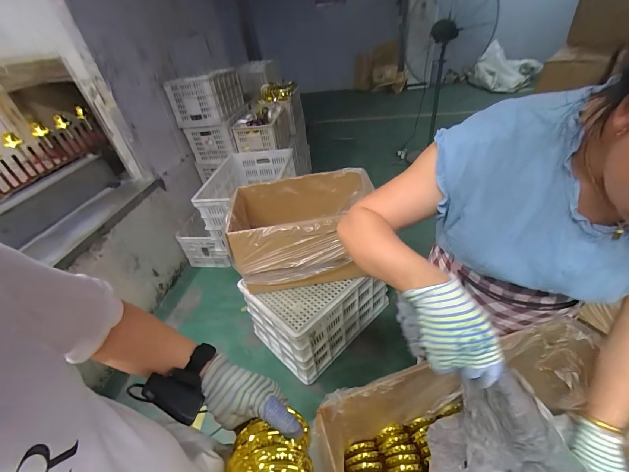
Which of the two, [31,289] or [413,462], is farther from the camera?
[413,462]

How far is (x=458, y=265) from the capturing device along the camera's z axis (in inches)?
26.62

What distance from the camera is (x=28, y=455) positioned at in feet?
0.527

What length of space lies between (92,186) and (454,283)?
2110 millimetres

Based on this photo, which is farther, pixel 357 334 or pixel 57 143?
pixel 57 143

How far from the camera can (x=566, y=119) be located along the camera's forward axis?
1.203ft

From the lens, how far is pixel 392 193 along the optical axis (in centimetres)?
50.4

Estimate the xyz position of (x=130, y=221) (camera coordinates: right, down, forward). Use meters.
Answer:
(-1.073, -0.083, 1.692)

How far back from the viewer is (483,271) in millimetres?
527

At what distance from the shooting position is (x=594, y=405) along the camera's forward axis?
508 mm

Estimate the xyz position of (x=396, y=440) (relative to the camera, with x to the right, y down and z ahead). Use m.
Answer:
(0.217, 0.540, 0.759)

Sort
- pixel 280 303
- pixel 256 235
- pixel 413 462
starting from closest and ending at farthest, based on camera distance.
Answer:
pixel 413 462 → pixel 256 235 → pixel 280 303

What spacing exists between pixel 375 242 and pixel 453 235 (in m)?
0.161

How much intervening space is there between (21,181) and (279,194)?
139.7 cm

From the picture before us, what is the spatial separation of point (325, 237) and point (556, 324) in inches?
28.77

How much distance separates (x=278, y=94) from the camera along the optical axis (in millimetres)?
2081

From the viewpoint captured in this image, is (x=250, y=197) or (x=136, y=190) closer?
(x=250, y=197)

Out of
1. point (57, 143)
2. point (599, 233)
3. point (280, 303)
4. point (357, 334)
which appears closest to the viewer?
point (599, 233)

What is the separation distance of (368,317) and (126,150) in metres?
1.799

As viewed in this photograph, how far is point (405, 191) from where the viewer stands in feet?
1.613

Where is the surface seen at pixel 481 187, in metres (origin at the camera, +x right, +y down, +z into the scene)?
(0.252, -0.073, 0.434)

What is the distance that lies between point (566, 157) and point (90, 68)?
208.7cm

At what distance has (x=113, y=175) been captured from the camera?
1899 mm
